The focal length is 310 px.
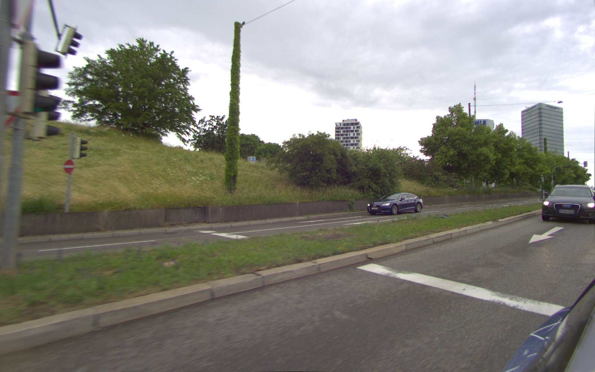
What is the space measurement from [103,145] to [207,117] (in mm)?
33690

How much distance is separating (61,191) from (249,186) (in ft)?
30.6

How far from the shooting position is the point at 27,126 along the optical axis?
23078 mm

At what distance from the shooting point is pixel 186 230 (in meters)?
13.8

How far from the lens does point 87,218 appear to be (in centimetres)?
1264

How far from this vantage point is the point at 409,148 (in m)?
40.6

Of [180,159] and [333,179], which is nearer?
[180,159]

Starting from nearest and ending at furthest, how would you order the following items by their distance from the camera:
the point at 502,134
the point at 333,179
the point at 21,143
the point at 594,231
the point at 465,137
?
the point at 594,231
the point at 21,143
the point at 333,179
the point at 465,137
the point at 502,134

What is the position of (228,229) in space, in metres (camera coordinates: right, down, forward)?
(-2.73, 1.93, 13.00)

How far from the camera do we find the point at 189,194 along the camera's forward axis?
16.0 metres

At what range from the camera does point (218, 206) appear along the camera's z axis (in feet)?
51.1

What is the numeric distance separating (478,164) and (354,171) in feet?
58.1

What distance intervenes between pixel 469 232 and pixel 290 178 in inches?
556

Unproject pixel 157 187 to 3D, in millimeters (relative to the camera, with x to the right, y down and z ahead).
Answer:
(-6801, 239, 15431)

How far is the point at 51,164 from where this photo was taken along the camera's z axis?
16.8 metres

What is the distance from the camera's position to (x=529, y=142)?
158 ft

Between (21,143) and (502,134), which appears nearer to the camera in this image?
(21,143)

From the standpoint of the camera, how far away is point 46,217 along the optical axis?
39.5 ft

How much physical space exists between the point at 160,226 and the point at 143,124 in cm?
2029

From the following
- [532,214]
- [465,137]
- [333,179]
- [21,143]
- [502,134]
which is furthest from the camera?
[502,134]

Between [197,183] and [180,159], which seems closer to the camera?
[197,183]

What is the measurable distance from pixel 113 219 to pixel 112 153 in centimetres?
966

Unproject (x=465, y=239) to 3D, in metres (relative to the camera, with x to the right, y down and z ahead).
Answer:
(4.73, 1.51, 8.44)
